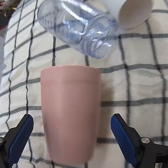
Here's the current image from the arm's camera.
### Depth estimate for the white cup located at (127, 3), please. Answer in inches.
4.4

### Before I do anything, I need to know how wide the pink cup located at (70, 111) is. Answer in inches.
2.5

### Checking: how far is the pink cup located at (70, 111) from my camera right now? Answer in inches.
4.5

